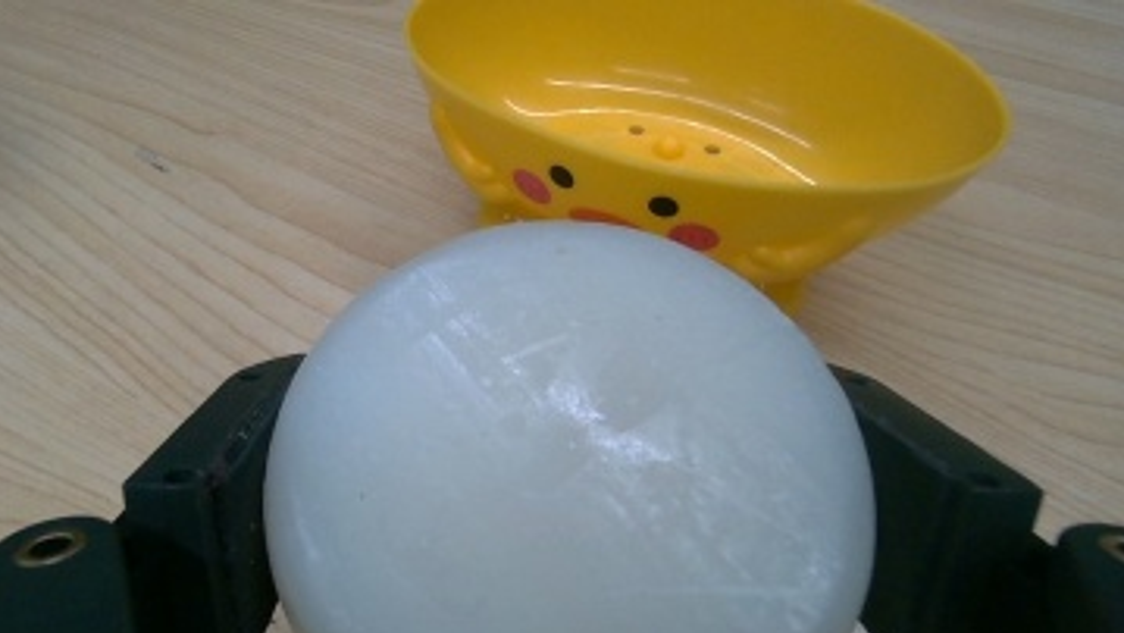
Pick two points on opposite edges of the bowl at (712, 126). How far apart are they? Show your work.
True size ≈ 10.5 cm
Edges: (449, 156), (990, 156)
Size in pixels = 990 - 449 = 541 px
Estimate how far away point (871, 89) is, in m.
0.151
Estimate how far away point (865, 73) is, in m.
0.151
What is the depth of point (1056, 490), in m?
0.144
